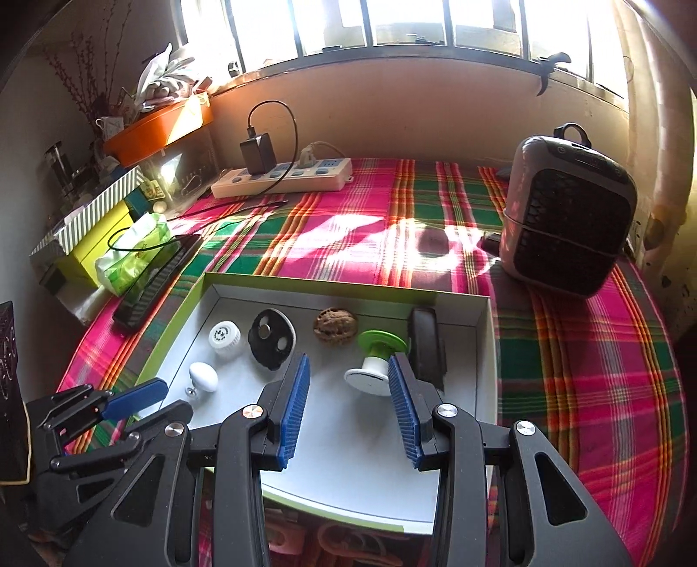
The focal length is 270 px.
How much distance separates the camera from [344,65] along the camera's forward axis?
350 millimetres

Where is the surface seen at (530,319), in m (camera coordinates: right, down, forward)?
(0.152, 0.022, 0.184)

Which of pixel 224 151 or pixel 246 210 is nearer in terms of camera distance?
pixel 246 210

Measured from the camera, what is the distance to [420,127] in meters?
0.40

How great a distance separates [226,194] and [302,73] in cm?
27.6

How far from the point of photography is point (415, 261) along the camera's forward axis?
246 millimetres

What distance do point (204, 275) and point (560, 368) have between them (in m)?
0.31

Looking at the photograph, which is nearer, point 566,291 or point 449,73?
point 566,291

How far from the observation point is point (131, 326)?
0.757 ft

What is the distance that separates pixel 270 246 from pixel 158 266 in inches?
6.89

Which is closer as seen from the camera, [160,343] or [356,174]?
[160,343]

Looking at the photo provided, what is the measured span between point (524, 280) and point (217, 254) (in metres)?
0.34

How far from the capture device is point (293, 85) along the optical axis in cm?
39.8

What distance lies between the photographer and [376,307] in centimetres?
19.5

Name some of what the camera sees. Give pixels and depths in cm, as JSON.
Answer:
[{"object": "green spool", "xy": [377, 358], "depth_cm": 15.8}, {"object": "white cap", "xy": [225, 335], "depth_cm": 19.2}, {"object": "black disc", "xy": [271, 338], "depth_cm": 18.7}]

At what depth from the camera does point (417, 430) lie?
0.234 ft

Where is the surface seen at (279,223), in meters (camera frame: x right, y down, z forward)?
(-0.084, -0.087, 0.325)

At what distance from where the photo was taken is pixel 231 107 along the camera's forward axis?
0.45m
